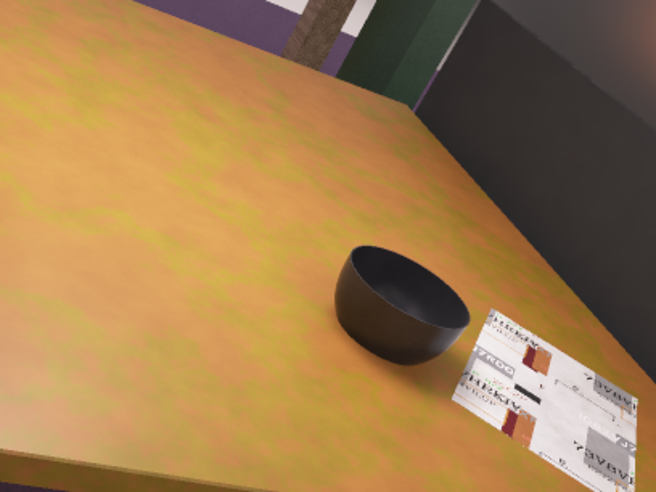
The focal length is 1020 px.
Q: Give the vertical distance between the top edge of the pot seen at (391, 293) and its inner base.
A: about 62 mm
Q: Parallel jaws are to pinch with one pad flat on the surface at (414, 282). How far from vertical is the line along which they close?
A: about 84°
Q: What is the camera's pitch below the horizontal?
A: about 22°
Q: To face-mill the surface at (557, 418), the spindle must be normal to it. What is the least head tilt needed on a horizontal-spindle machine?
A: about 90°
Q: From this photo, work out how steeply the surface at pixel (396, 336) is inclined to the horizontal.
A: about 80°
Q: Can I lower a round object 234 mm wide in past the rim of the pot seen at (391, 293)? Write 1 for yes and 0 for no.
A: 0
